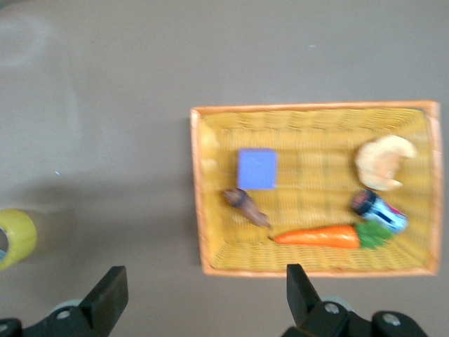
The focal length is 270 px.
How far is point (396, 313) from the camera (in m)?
0.10
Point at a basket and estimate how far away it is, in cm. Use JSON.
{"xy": [316, 138], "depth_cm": 48.5}
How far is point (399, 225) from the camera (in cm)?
44.8
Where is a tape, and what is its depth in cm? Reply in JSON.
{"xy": [17, 227], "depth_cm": 49.4}
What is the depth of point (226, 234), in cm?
50.1
